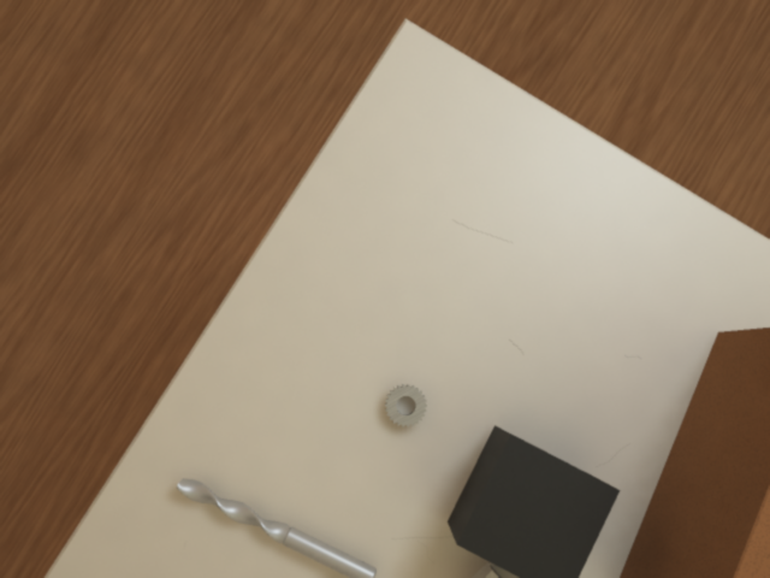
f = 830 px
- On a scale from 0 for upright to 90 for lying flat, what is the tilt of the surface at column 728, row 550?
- 0°
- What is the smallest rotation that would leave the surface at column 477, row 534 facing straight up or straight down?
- 0°
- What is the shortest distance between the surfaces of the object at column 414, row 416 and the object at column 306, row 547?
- 0.077m
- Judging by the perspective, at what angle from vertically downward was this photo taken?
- 5°
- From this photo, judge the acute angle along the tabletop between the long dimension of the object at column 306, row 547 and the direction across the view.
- 25°
